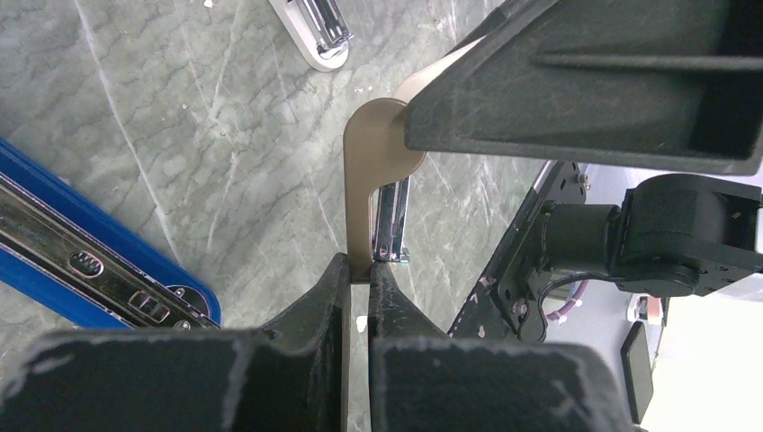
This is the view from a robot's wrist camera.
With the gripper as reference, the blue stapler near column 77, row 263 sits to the left.
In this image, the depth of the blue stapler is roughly 11.9 cm.
